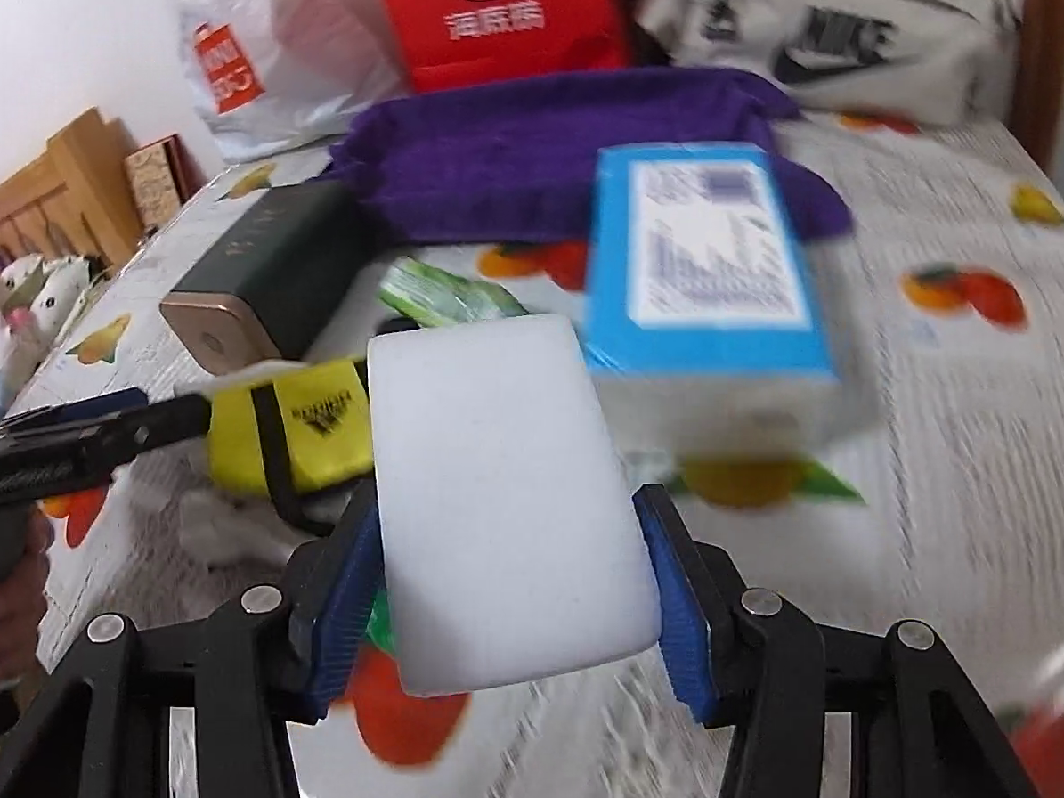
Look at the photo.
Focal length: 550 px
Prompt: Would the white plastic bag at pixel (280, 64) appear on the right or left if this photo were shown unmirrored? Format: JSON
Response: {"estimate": "left"}

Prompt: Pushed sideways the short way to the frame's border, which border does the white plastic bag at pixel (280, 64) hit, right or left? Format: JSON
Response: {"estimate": "left"}

